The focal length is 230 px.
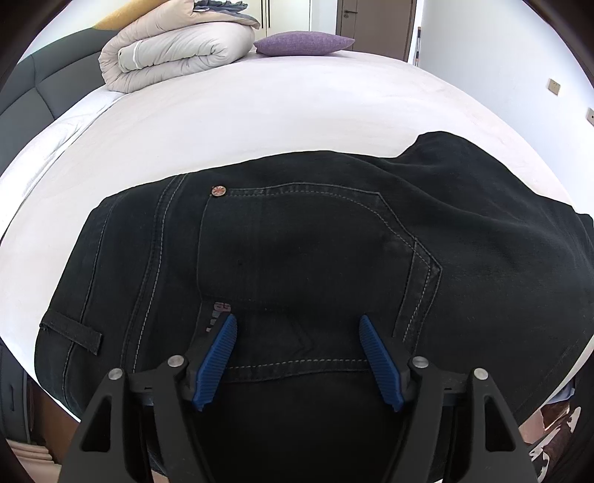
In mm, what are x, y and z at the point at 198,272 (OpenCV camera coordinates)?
(-55, 8, 118)

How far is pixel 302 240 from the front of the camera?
0.394 feet

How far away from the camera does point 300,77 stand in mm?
423

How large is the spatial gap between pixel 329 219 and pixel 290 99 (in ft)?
1.065

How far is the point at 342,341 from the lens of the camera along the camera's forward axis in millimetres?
106

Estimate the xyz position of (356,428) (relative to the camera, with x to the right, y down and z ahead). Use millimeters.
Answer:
(28, 80, 82)

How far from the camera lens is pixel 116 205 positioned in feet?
0.410

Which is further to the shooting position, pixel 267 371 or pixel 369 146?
pixel 369 146

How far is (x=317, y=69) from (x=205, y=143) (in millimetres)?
487

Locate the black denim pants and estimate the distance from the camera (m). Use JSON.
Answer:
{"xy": [316, 253], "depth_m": 0.118}

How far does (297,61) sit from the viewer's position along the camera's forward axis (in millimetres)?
581

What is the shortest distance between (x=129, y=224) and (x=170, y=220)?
3.3cm

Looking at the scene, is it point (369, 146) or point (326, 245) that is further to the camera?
point (369, 146)

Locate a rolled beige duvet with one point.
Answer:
[178, 51]

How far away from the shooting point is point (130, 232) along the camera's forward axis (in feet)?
0.396

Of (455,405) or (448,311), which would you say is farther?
(448,311)

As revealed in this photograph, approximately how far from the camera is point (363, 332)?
9.9 cm

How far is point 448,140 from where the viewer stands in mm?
160

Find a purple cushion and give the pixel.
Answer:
(303, 42)

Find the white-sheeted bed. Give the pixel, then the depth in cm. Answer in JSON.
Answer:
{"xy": [259, 111], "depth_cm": 29.5}

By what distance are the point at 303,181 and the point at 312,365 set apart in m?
0.104
